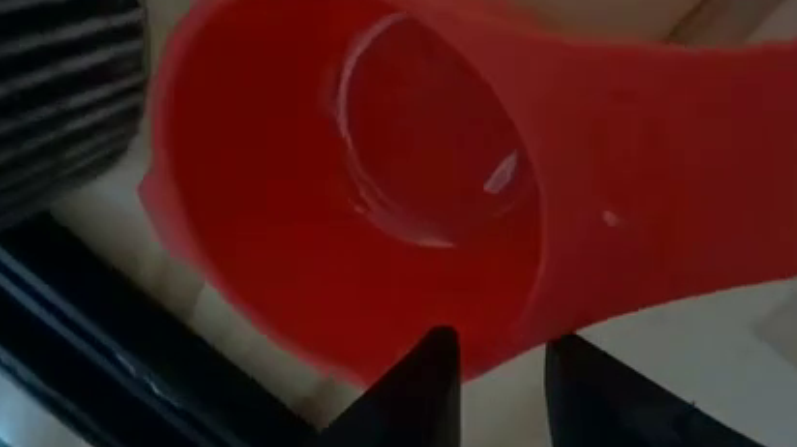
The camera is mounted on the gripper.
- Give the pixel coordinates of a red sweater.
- Not in frame.
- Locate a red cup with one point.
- (395, 192)
